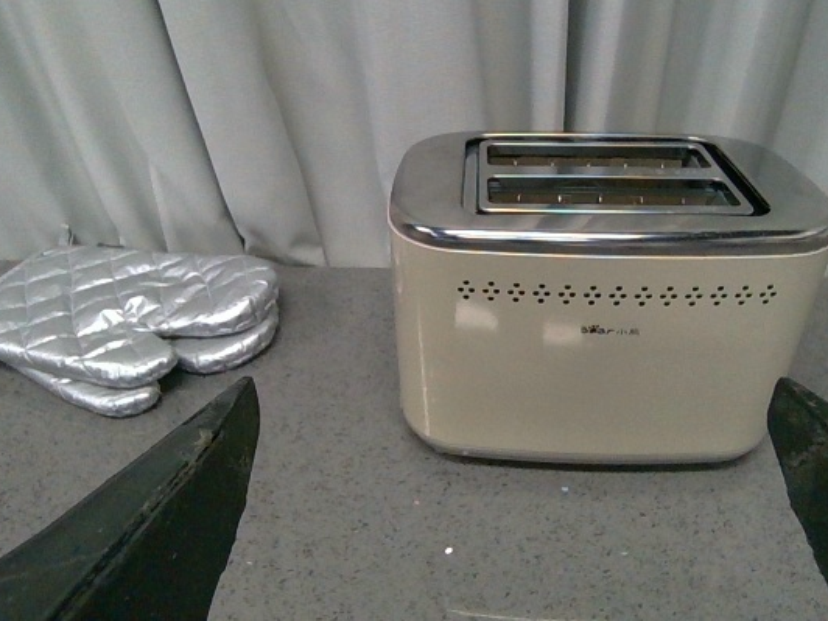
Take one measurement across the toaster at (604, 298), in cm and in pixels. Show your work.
Real size ≈ 23.1 cm
Edges: (395, 294), (812, 303)
Size in pixels = √((812 − 395)² + (303 − 294)²) = 417 px
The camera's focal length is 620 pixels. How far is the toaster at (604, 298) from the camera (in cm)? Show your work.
Depth = focal length × real size / size in pixels = 620 × 23.1 / 417 = 34.3 cm
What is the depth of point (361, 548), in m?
0.360
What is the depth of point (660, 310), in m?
0.332
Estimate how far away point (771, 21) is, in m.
0.498
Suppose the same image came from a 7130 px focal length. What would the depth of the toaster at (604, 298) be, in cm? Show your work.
Depth = focal length × real size / size in pixels = 7130 × 23.1 / 417 = 395.0 cm
